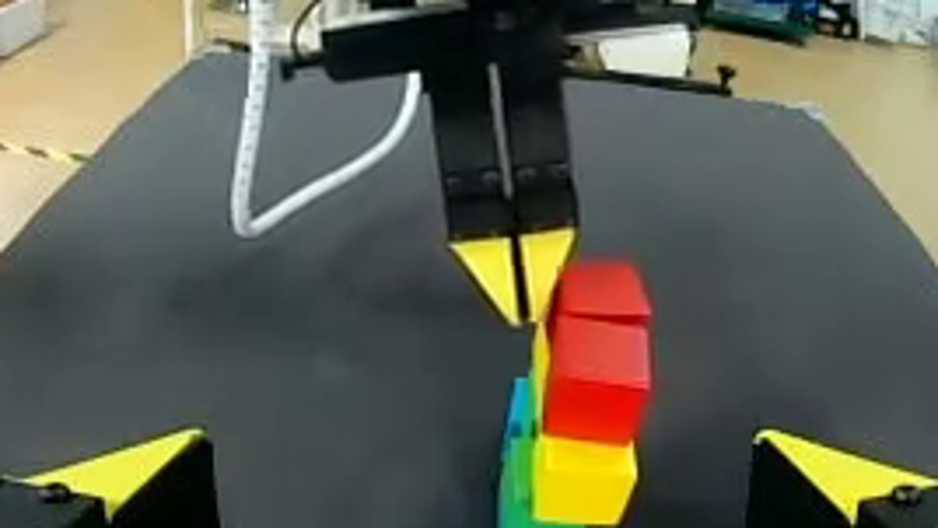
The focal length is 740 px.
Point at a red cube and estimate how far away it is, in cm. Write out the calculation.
Pixel: (600, 358)
Opposite edges: (591, 442), (604, 324)
Apparent size = √((604 - 591)² + (442 - 324)²) = 119 px
Actual size ≈ 3.9 cm
Distance = focal length × actual size / apparent size = 740 × 3.9 / 119 = 24.3 cm
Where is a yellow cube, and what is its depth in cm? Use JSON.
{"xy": [582, 480], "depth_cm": 22.5}
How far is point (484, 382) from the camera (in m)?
0.373
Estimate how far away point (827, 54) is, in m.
3.775
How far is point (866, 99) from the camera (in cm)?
320.3
